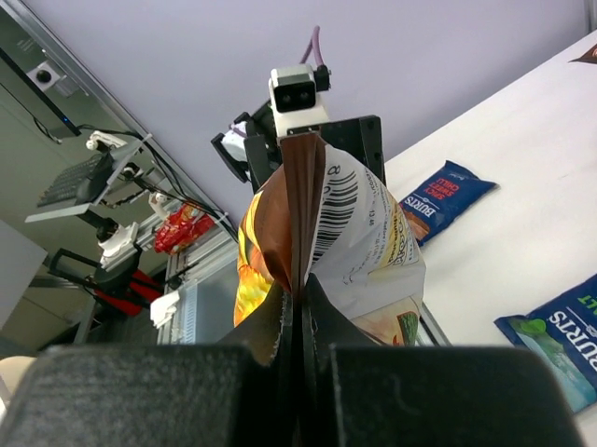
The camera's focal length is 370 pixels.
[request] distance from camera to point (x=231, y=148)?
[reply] around 26.7 in
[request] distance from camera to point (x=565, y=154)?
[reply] around 25.6 in
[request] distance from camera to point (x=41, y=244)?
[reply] around 102.5 in
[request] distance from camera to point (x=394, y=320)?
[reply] around 6.5 in
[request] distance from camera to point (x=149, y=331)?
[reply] around 98.8 in
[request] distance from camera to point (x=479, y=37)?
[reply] around 33.0 in
